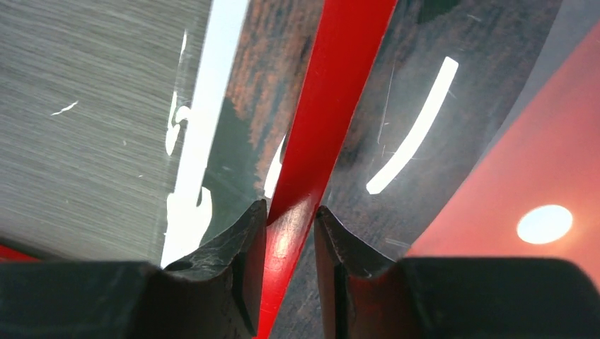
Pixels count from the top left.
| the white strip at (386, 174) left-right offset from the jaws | right: 5 centimeters |
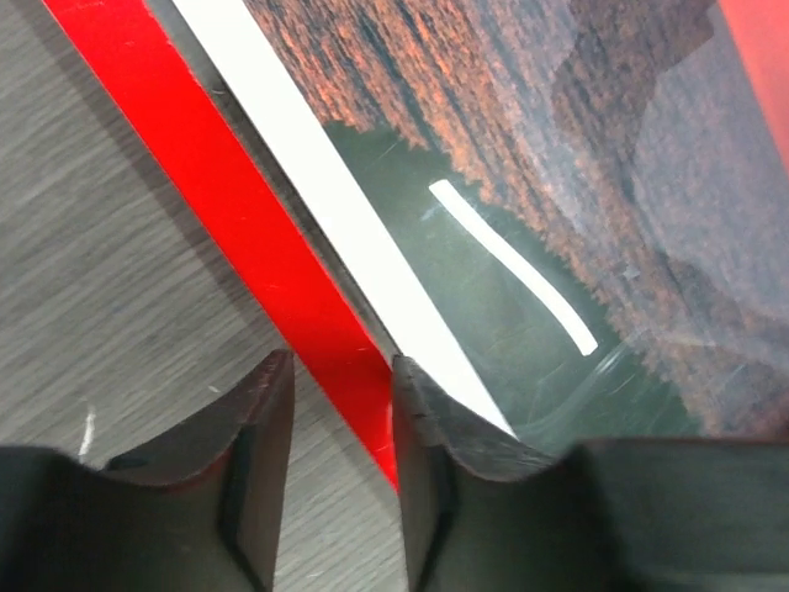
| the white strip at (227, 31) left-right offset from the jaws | left: 3 centimeters |
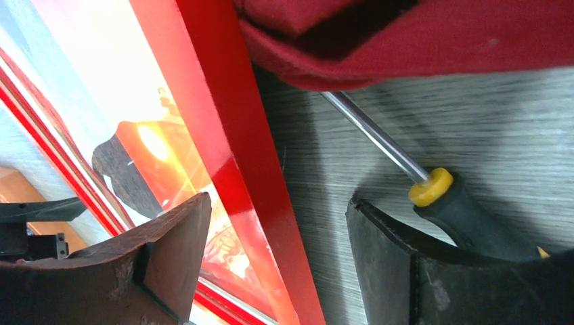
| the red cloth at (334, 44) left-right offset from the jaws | right: 2 centimeters |
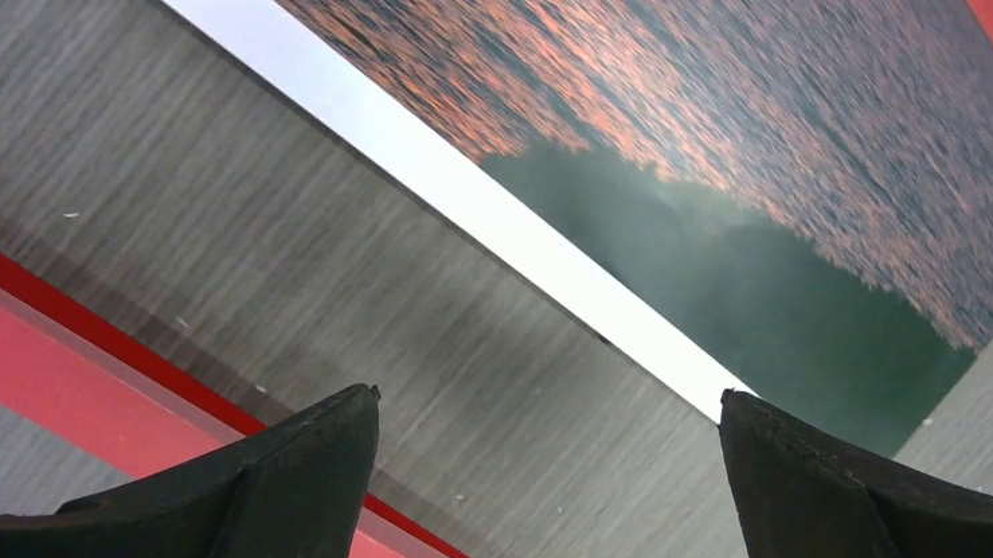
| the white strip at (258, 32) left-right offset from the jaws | left: 7 centimeters |
